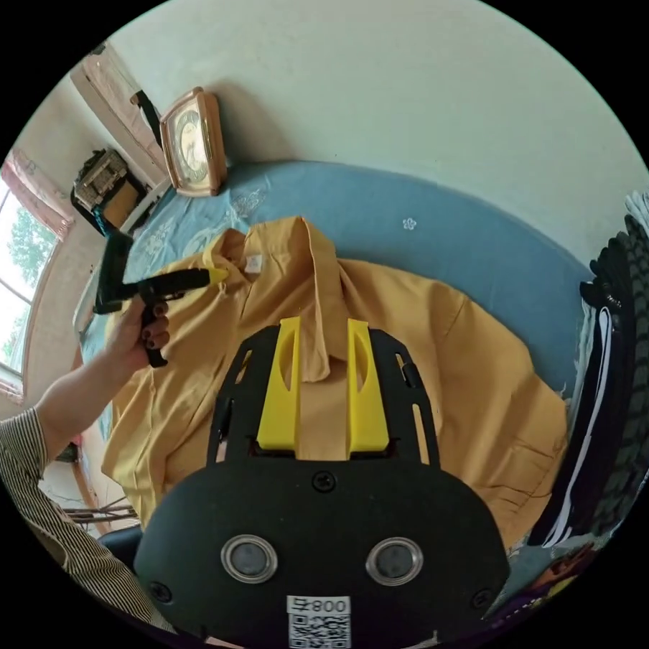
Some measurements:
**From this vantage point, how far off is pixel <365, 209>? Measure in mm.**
328 millimetres

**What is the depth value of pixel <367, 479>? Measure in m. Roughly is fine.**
0.04 metres

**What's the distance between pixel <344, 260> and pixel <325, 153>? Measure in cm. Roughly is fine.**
36 centimetres

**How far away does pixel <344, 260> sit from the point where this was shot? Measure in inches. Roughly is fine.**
11 inches

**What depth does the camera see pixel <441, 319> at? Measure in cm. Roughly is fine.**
23 centimetres

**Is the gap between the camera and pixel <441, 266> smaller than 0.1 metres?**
No

